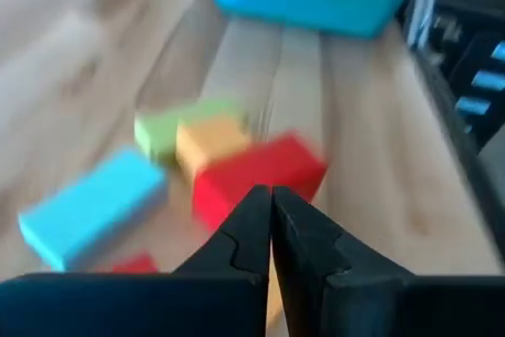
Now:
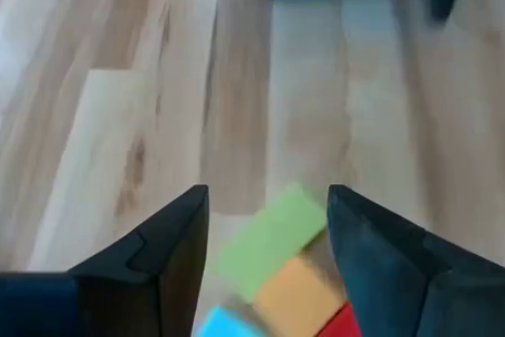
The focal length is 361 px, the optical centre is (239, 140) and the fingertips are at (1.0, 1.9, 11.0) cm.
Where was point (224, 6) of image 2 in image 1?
[193, 11]
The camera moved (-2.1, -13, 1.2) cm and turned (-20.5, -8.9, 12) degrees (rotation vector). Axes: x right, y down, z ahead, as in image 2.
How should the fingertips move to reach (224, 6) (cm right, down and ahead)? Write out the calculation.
Match in image 1: (193, 11)
Lens distortion: small
Without the rotation = (193, 11) rotated by (20.5, 8.9, -12) degrees = (199, -150)
Disparity in y = -150 - 6 = -156 px
Pixels from centre = -150 - 140 = -290 px
Depth = (focal length * move down - pixels from centre * move ahead) / disparity = (361 * (-13) - (-290) * 1.2) / (-156) = (-4693 - (-348)) / (-156) = -4345 / (-156) = 27.9 cm
Right of the camera = (x - centre x) * depth / focal length = (224 - 239) * 27.9 / 361 = -1.2 cm
Down from the camera = (y - centre y) * depth / focal length = (6 - 140) * 27.9 / 361 = -10.4 cm
Offset = (right, down, depth) - fingertips = (-1.2, -10.4, 27.9) - (1.0, 1.9, 11.0) = (-2.2, -12.3, 16.9) cm
Between the fingers? no
